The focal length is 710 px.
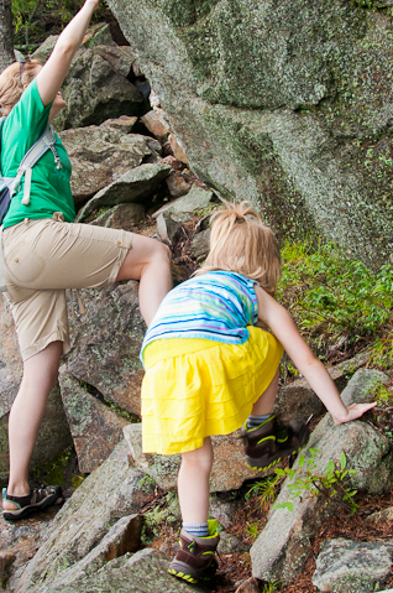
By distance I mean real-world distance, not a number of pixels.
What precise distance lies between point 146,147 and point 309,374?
6137mm

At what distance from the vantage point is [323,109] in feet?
18.3

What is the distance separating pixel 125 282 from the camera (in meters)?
6.68

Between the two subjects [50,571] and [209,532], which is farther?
[50,571]

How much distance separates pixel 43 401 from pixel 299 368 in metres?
2.28

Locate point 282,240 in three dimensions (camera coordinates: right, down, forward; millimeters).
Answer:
(775, -512, 6415)

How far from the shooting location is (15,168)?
16.9ft

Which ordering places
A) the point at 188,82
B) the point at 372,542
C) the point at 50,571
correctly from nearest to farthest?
the point at 372,542, the point at 50,571, the point at 188,82

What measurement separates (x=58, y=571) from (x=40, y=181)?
266 cm

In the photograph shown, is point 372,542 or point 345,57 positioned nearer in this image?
point 372,542

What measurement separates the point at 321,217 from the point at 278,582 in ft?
10.1

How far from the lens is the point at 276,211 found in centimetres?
638

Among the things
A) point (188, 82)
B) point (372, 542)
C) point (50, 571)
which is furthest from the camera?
point (188, 82)

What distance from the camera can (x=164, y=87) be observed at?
21.6ft

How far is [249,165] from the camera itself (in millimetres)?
6343

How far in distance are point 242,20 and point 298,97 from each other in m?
0.79

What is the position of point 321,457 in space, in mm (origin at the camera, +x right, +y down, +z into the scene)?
(701, 884, 4111)

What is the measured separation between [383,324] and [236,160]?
2.31 metres

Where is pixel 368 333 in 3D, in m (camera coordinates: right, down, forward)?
(1.19, 0.24, 4.99)

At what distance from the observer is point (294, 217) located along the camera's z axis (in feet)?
20.6

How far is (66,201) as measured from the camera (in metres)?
5.40

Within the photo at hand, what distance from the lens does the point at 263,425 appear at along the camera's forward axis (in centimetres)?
448
